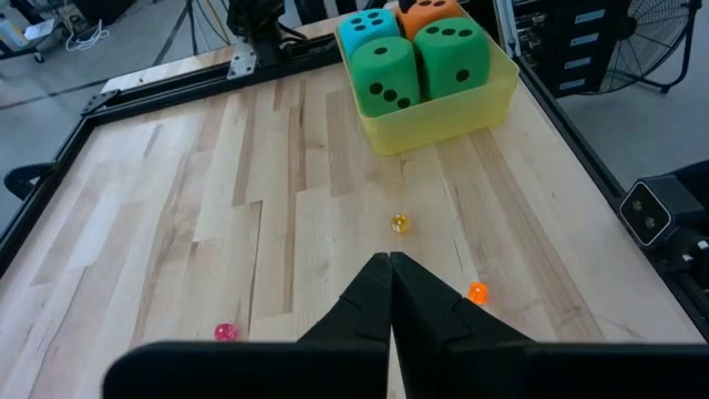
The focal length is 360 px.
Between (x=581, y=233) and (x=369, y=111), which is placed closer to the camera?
(x=581, y=233)

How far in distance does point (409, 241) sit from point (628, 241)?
0.643 ft

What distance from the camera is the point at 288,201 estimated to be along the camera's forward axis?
17.31 inches

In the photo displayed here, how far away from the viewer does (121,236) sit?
1.526 ft

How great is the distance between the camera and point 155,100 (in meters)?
0.65

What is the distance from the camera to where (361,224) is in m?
0.39

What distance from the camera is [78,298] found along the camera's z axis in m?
0.41

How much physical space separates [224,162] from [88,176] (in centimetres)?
24.7

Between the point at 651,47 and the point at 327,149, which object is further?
the point at 651,47

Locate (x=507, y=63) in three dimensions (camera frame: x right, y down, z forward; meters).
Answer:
(0.174, -0.161, 0.412)

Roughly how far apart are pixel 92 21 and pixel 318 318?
4833 mm

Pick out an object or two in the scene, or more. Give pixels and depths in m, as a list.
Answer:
- yellow bin [444,120]: 0.417 m

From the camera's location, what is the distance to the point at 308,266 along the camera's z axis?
374mm

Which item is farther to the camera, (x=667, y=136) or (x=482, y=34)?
(x=667, y=136)

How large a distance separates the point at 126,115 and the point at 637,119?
1.90 m

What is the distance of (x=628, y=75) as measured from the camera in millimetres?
1631

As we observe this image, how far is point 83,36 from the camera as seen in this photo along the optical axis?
3.85m

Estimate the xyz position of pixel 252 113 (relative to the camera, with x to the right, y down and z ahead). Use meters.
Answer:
(-0.171, -0.144, 0.580)
